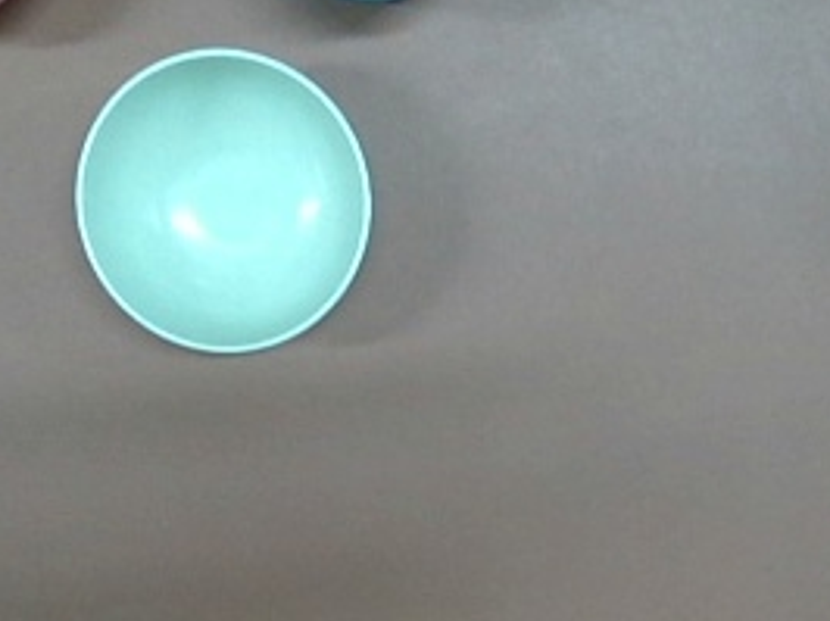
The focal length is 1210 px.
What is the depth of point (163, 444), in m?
0.628
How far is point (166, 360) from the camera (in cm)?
61.8
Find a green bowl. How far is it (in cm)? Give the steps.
Location: (223, 198)
Edge pixels: (223, 51), (223, 351)
Size in pixels = 351 - 51 = 300 px
True size ≈ 13.4 cm
Distance from the camera = focal length · true size / size in pixels = 1210 · 13.4 / 300 = 54.0 cm
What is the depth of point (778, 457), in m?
0.613
